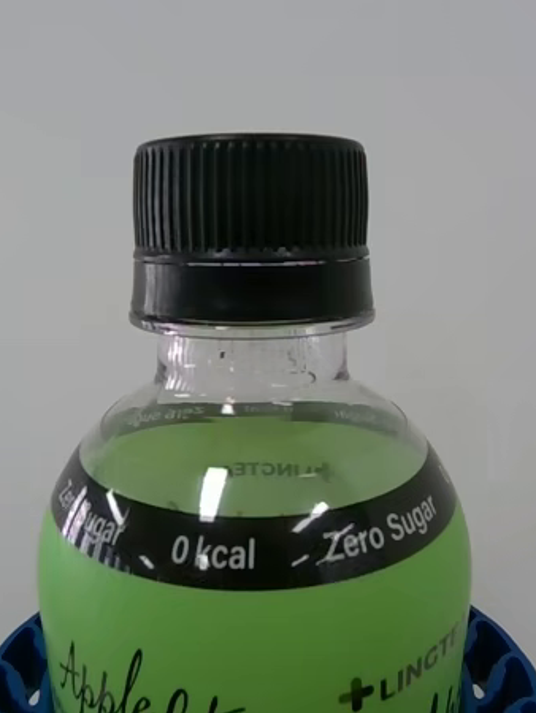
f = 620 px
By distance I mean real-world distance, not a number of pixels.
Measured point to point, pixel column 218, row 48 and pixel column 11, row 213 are 0.115 meters apart.
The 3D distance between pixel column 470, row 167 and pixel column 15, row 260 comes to 0.197 meters.
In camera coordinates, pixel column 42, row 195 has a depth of 0.271 meters.
